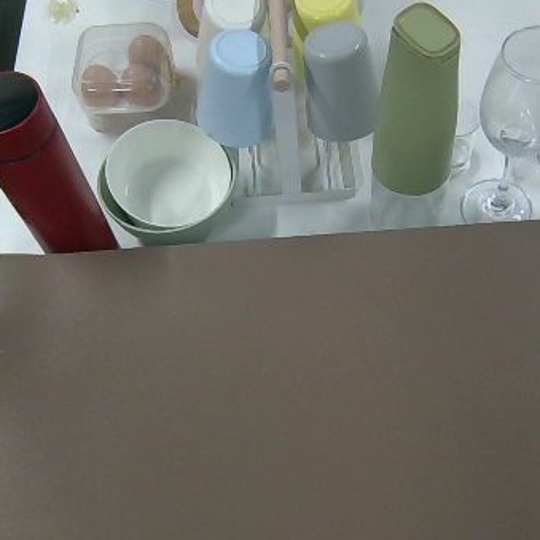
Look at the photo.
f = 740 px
[request] will need to grip the cup at column 236, row 99, how wide is it
Answer in inches.
[reply] 2.6
[request] The cup at column 236, row 99 — real length (inches)?
[reply] 4.0
[request] How far is the bottle at column 5, row 115 from where the picture was taken (inches)?
[reply] 21.3
[request] How much is the distance from the bottle at column 5, row 115 to the cup at column 236, row 99 (inches)?
[reply] 7.7
